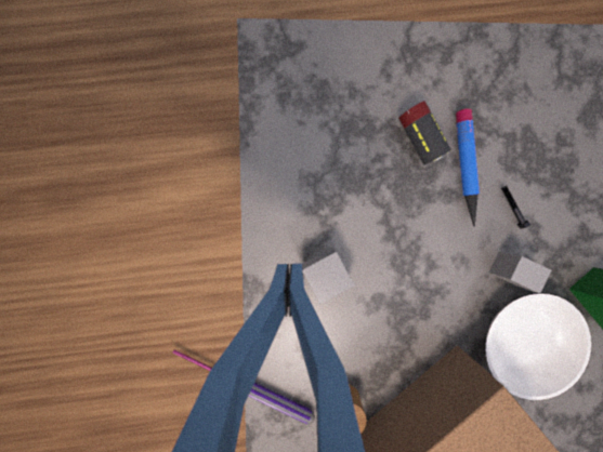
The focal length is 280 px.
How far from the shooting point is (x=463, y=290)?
0.264 metres

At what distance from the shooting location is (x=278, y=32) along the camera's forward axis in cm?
25.9

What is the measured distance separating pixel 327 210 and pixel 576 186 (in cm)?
24.7

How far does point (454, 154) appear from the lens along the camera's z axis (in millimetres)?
259

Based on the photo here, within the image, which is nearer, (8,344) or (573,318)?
(573,318)

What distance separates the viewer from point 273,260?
0.267 m

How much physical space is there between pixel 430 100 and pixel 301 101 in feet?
0.402

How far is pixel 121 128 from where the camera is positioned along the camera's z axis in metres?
0.266

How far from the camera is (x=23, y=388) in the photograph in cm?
27.7

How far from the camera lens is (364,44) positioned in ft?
0.844

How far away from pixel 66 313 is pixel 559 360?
1.550ft

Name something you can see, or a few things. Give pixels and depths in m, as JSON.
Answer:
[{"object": "screwdriver", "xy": [269, 397], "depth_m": 0.261}, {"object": "box", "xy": [457, 428], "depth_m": 0.201}, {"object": "bowl", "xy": [538, 346], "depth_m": 0.260}, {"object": "block", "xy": [327, 275], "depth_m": 0.233}, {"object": "marker", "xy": [468, 160], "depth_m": 0.246}, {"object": "bolt", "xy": [515, 209], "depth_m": 0.253}]

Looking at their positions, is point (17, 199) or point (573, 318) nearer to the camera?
point (573, 318)

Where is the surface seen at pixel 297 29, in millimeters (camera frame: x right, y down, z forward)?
(-3, -182, 258)

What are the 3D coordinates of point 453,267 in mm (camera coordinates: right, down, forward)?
(149, 41, 263)

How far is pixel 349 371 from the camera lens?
0.270m

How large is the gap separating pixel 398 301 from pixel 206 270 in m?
0.188
